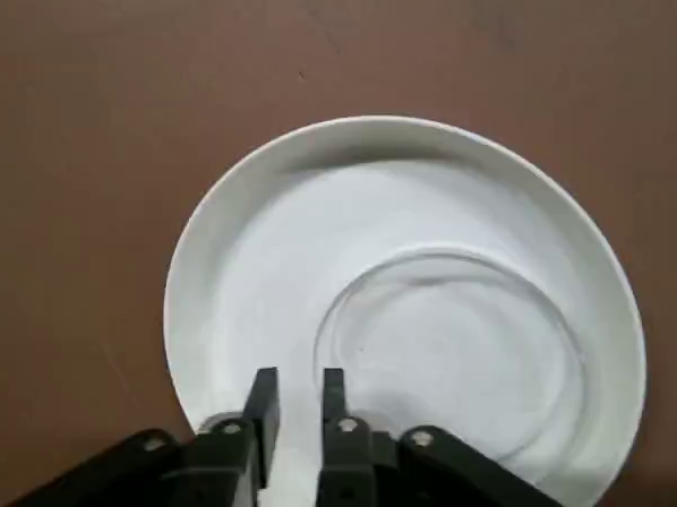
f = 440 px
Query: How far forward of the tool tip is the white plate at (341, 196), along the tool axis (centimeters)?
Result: 3.4 cm
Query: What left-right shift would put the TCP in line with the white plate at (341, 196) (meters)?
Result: right 0.015 m
